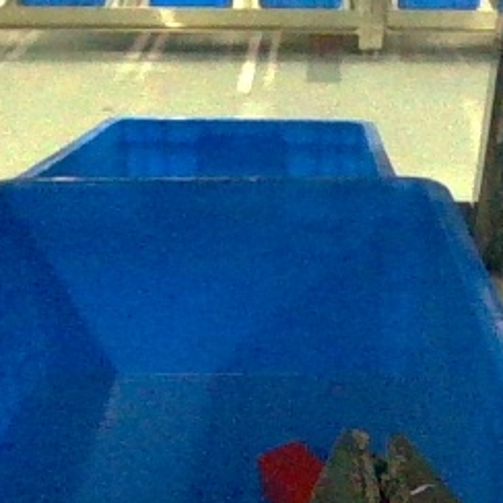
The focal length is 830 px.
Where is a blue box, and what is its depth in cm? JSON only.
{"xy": [130, 145], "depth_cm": 101.1}
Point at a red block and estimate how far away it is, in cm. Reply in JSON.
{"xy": [291, 468], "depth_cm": 52.5}
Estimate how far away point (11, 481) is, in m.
0.545
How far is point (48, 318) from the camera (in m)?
0.640
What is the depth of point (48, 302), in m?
0.638
